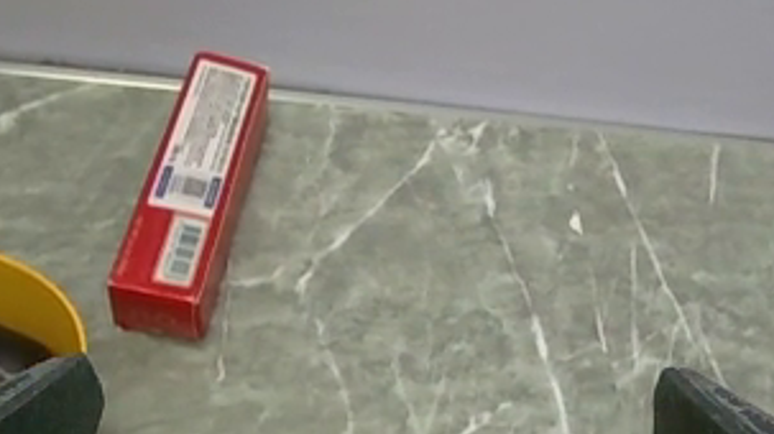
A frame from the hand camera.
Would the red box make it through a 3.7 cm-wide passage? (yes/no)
no
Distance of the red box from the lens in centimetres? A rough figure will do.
54 cm.
